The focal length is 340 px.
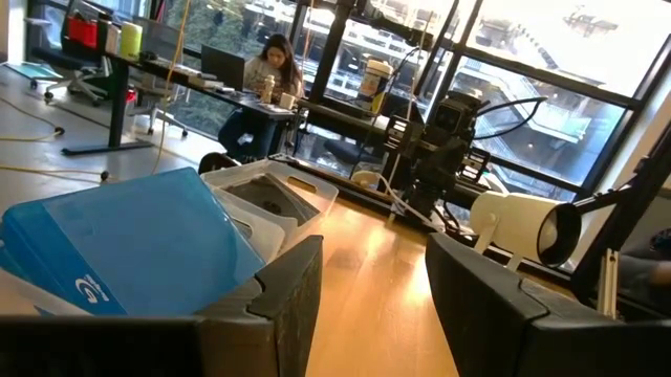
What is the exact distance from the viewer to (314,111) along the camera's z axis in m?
1.136

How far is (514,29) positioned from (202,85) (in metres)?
2.576

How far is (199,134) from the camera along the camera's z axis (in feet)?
12.594

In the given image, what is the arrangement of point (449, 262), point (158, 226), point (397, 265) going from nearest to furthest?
point (449, 262) < point (158, 226) < point (397, 265)

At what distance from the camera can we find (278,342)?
6.1 cm

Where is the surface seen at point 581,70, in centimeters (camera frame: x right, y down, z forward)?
(201.4, -101.3, 278.8)

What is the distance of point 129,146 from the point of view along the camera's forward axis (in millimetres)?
2949

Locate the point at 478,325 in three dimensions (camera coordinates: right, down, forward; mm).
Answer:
(30, 29, 73)

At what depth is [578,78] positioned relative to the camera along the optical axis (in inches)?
110.70

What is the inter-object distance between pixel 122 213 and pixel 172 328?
26.7cm

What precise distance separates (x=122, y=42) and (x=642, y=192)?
8.841 feet

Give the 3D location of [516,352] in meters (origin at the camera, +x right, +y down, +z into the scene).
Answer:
(0.032, 0.028, 0.060)

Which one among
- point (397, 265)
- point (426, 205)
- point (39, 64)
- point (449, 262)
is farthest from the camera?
point (39, 64)

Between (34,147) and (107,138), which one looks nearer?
(34,147)

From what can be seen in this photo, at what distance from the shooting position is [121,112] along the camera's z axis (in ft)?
9.045

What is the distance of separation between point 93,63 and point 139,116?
0.829 meters

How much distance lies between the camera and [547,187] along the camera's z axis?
3.082 metres

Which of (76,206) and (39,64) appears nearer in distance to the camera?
(76,206)

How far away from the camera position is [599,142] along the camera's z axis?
9.487 feet

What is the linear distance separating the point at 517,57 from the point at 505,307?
11.303 feet

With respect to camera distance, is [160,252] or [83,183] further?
[83,183]

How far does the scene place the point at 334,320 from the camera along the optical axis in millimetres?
385

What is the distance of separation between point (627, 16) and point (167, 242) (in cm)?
363.1
